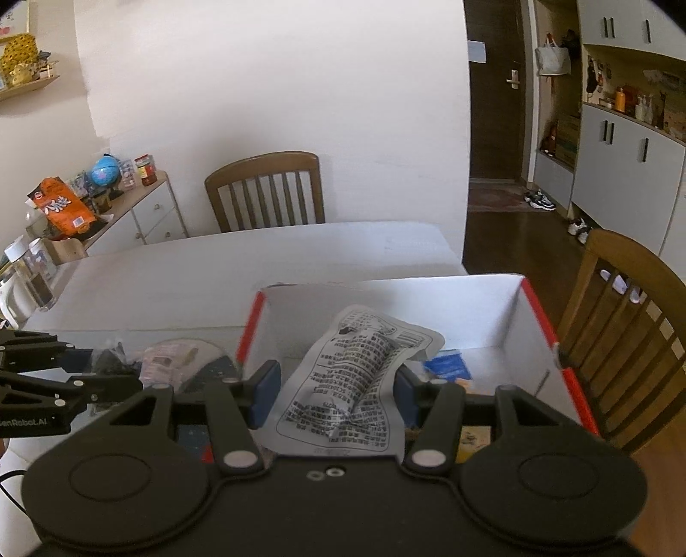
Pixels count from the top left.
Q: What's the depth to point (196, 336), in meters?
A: 0.440
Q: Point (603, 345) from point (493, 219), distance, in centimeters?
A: 185.0
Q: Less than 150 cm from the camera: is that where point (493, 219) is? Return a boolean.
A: False
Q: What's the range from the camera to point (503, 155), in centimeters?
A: 250.8
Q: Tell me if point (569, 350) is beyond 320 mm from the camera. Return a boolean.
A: True
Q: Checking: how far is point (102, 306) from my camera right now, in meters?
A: 0.538
